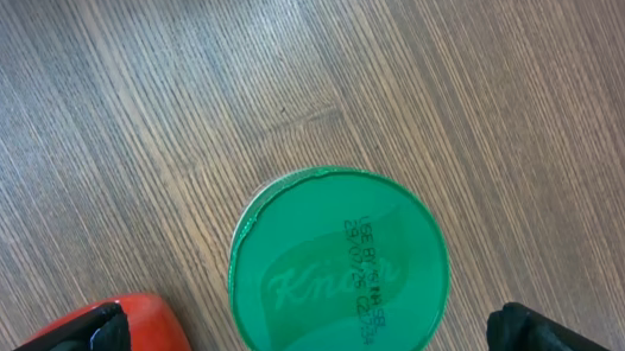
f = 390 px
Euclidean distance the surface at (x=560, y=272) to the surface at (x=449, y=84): 13 cm
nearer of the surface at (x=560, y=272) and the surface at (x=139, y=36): The surface at (x=139, y=36)
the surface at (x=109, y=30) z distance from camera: 18 cm
